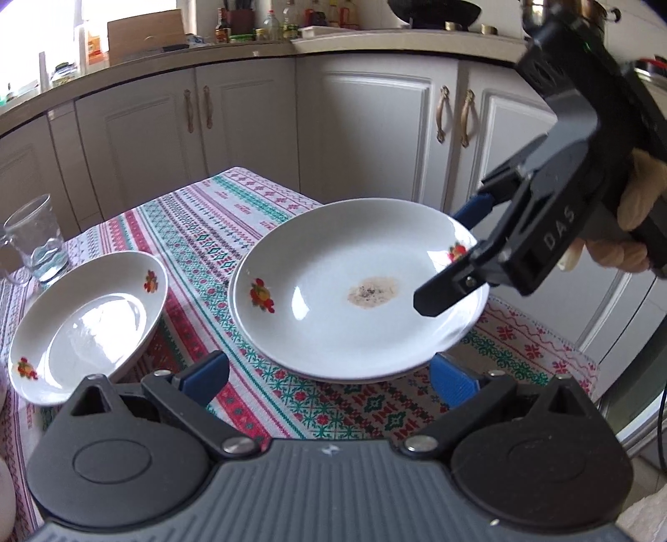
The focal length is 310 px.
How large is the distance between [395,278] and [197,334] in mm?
164

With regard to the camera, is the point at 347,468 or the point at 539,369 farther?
the point at 539,369

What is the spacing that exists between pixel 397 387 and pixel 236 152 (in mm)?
1014

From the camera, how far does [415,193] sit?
0.82 m

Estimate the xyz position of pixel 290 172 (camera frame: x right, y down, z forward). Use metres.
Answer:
(-0.156, -0.432, 1.180)

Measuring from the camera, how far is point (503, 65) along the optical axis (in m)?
0.47

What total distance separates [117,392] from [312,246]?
20.2cm

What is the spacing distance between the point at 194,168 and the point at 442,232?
925mm

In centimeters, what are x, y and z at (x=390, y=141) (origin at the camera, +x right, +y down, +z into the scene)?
(17.2, -39.6, 80.4)

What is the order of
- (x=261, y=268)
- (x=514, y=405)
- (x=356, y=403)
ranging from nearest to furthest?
(x=514, y=405)
(x=356, y=403)
(x=261, y=268)

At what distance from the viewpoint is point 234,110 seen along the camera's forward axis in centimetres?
89.1

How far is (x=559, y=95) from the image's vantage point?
0.12m

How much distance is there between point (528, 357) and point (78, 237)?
1.921 feet

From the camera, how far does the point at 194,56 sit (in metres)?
0.67

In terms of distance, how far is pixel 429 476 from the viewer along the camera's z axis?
0.163 ft

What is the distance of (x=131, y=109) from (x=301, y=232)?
0.83m

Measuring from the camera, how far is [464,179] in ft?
2.28

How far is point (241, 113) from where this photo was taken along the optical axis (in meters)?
0.91

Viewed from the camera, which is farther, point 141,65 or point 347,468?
point 141,65

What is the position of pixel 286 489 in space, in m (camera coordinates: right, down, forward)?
(-0.008, 0.038, 0.047)

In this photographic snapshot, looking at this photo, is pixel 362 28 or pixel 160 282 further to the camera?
pixel 362 28

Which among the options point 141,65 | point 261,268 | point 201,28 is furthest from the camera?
point 201,28

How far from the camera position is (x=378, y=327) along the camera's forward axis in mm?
203
